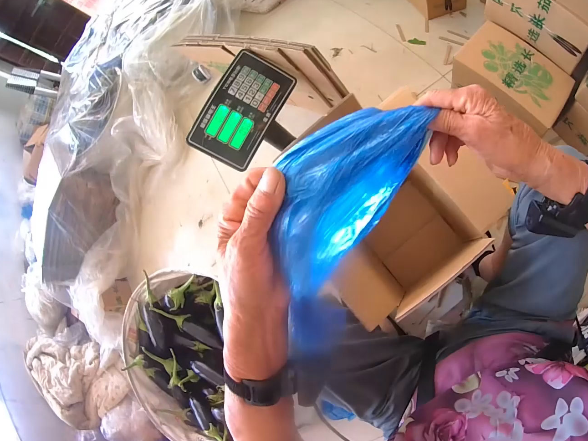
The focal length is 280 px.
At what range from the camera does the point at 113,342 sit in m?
1.079

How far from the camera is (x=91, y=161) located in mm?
1127

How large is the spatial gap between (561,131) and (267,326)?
888mm

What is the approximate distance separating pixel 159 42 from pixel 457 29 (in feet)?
4.045

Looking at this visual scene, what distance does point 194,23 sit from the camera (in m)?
0.953

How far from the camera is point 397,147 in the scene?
20.5cm

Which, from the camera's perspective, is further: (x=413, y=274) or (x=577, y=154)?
(x=413, y=274)

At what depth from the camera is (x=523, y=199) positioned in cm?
28.8

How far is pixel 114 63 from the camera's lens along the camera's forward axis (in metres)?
1.071

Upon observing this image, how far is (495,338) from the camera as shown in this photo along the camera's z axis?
311 millimetres

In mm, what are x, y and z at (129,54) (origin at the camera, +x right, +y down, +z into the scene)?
(-813, -784, 995)

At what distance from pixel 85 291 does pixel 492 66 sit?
1.659m

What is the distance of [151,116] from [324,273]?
1.111 meters

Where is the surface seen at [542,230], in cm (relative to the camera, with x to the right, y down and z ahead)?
(26.1, 1.1, 20.9)

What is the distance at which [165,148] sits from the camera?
3.559 ft

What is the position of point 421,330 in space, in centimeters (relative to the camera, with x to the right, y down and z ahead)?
(31.9, 28.2, 62.2)

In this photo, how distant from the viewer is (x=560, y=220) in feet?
0.630

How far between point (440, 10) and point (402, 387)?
111.0cm

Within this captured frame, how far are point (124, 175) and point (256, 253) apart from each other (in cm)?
124.0
